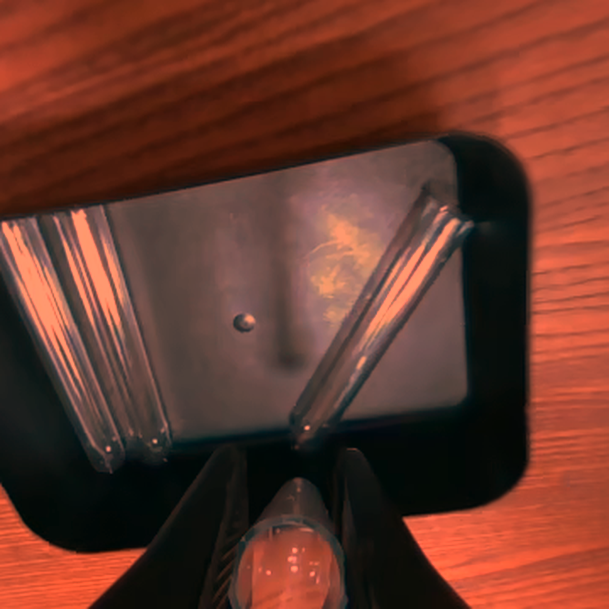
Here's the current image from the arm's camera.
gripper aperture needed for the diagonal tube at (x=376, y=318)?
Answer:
That'd be about 1.9 cm.
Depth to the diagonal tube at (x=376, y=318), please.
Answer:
I'd estimate 20.2 cm.
